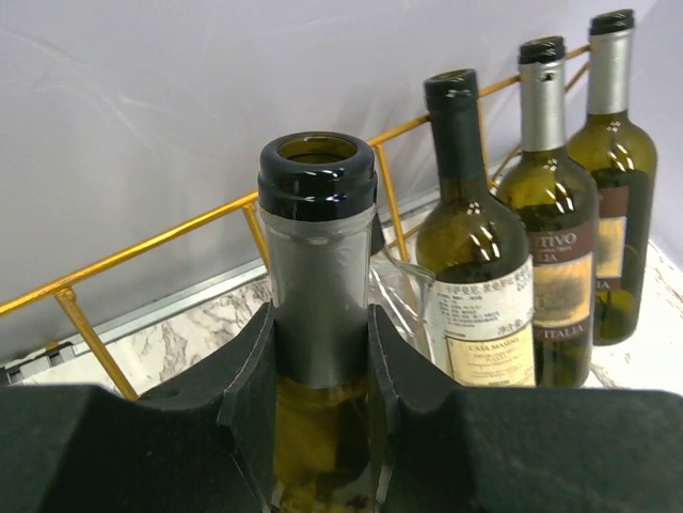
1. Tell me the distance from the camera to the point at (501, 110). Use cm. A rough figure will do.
about 46 cm
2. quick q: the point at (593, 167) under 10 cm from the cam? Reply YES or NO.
NO
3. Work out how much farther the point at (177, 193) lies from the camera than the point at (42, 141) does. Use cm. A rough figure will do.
about 8 cm
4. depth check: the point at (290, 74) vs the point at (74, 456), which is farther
the point at (290, 74)
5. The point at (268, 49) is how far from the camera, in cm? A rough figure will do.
about 23 cm
